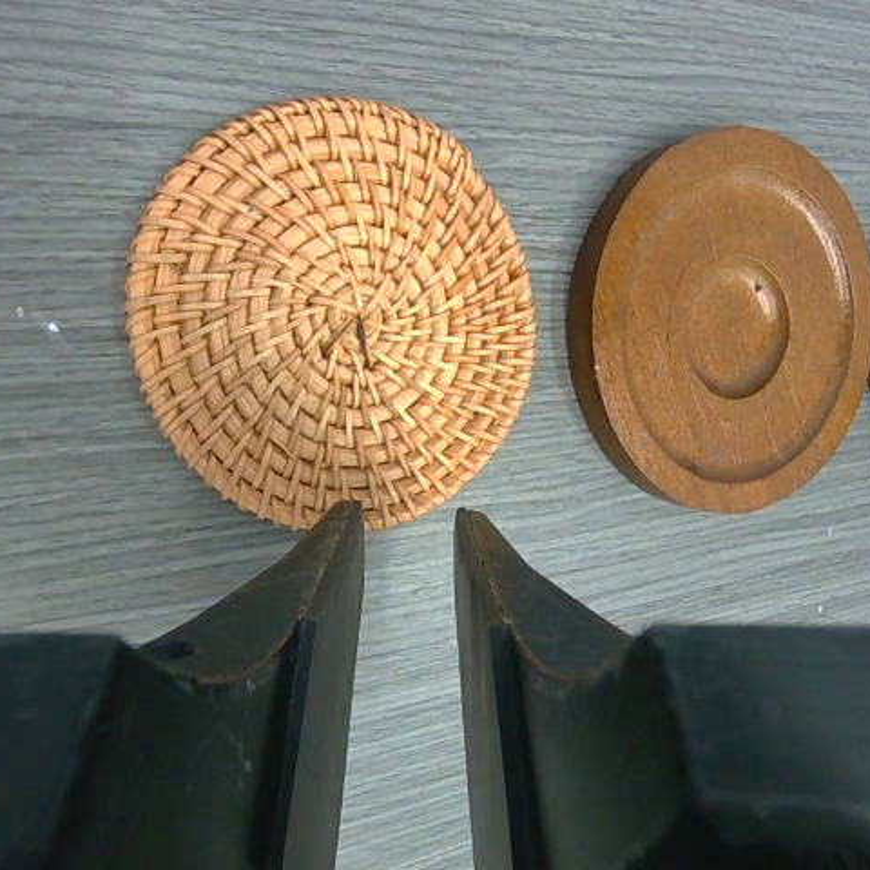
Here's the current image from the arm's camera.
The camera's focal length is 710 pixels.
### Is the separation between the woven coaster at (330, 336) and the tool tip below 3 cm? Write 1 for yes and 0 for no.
0

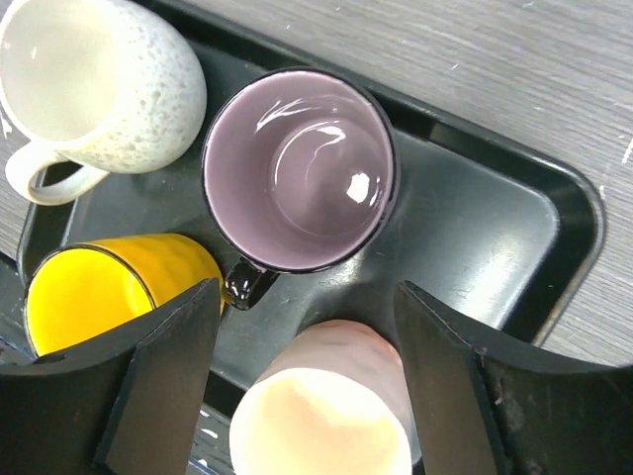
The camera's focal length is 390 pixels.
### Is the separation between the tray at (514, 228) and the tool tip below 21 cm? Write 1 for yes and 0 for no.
1

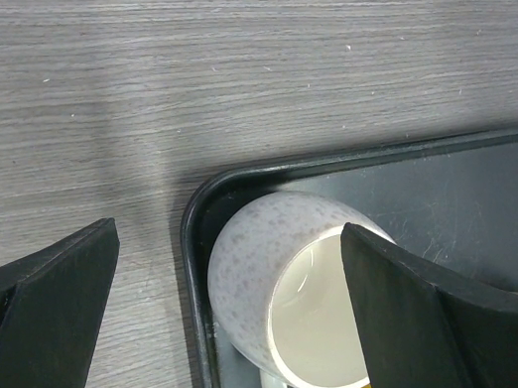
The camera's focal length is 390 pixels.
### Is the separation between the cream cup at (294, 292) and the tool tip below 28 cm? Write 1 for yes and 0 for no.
1

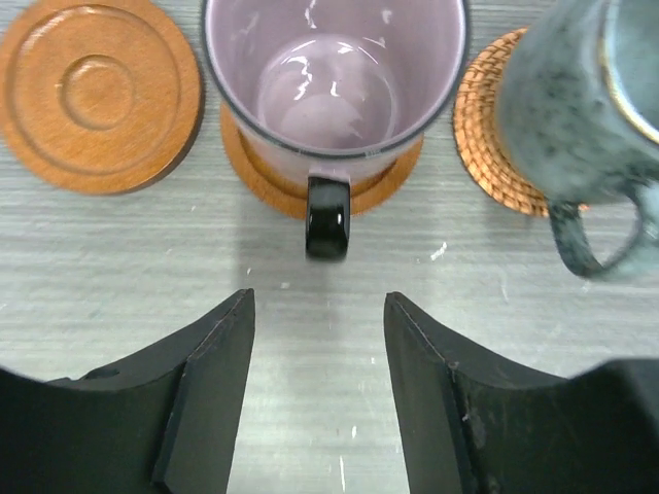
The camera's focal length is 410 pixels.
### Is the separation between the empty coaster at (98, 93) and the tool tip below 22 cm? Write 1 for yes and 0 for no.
1

